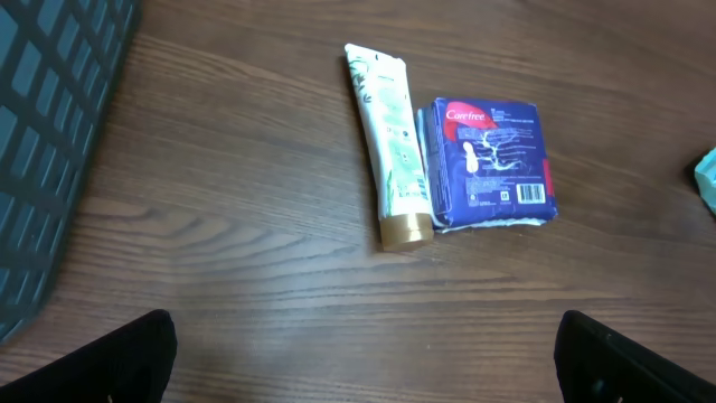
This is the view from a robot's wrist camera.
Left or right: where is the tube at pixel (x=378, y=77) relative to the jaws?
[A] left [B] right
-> B
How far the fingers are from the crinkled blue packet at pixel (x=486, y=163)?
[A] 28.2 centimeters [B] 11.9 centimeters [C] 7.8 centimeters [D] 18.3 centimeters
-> A
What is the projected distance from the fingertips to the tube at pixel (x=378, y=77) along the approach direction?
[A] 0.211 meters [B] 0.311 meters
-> B
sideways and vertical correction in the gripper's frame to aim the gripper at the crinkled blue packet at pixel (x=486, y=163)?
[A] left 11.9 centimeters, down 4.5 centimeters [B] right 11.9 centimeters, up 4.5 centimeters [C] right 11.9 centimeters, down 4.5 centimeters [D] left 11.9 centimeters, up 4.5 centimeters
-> C
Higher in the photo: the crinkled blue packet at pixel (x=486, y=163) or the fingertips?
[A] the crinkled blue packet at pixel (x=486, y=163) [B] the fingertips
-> A
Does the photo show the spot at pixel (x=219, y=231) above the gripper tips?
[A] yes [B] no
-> A
